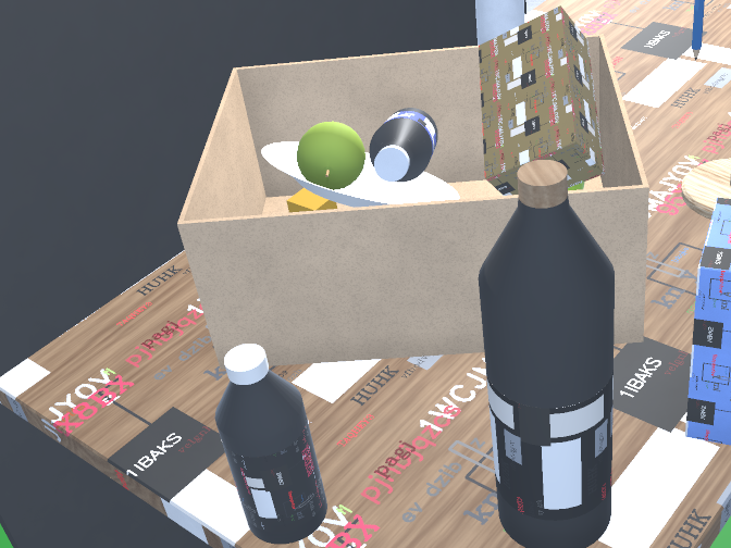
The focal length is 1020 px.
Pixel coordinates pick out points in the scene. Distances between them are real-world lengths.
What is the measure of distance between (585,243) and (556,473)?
0.178 metres

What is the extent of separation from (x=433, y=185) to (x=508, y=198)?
0.723 feet

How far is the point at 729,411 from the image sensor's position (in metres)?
0.803

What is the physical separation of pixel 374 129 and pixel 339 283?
0.296 meters

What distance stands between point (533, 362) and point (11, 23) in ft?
2.344

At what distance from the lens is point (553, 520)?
0.742 m

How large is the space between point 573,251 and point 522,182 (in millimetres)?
55

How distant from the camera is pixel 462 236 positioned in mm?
876

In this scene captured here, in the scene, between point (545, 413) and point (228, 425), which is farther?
point (228, 425)

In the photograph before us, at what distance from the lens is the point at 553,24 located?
95.1 cm

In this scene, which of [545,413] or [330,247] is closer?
[545,413]

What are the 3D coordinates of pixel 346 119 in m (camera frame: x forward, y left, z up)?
(1.148, 0.021, 0.174)

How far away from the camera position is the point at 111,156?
123.0cm

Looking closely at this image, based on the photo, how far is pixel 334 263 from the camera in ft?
2.960

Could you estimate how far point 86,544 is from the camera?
1.402 meters

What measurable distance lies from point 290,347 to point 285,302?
54 millimetres

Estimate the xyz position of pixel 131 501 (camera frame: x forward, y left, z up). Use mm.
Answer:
(1442, 327, -318)

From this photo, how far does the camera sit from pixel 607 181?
109.2cm

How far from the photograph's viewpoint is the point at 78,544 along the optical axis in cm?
139.1

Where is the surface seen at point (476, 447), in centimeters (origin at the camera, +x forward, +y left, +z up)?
(86.2, -9.4, -14.7)

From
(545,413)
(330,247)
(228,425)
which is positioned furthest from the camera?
(330,247)

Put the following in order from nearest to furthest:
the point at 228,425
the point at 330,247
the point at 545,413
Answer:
the point at 545,413 → the point at 228,425 → the point at 330,247
